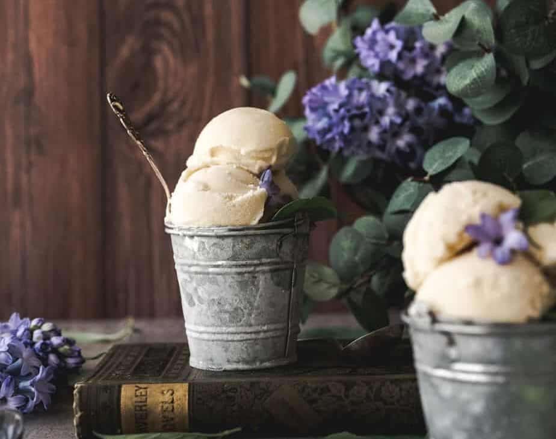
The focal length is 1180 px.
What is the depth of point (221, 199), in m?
0.584
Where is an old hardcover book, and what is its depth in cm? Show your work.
Position in the image: (249, 394)
Edge pixels: (76, 394), (417, 394)
Size in pixels = 417 − 76 = 341 px
True size ≈ 16.1 cm
Depth = focal length × true size ÷ size in pixels = 1180 × 16.1 ÷ 341 = 55.7 cm
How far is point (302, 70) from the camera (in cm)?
88.8
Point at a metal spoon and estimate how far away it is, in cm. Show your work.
Position in the image: (137, 139)
Edge pixels: (109, 94), (169, 210)
Size in pixels = √((169 − 109)² + (210 − 94)²) = 131 px
True size ≈ 6.7 cm
Depth = focal length × true size ÷ size in pixels = 1180 × 6.7 ÷ 131 = 60.4 cm
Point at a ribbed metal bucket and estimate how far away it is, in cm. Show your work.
Position in the image: (241, 291)
Edge pixels: (235, 368), (246, 227)
Size in pixels = √((246 − 235)² + (368 − 227)²) = 141 px
True size ≈ 7.2 cm
Depth = focal length × true size ÷ size in pixels = 1180 × 7.2 ÷ 141 = 60.3 cm
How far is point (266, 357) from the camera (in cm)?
59.6
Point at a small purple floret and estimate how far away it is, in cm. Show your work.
Position in the image: (498, 236)
Edge pixels: (465, 230), (528, 242)
Size in pixels = √((528 − 465)² + (242 − 230)²) = 64 px
True size ≈ 2.6 cm
Depth = focal length × true size ÷ size in pixels = 1180 × 2.6 ÷ 64 = 47.9 cm
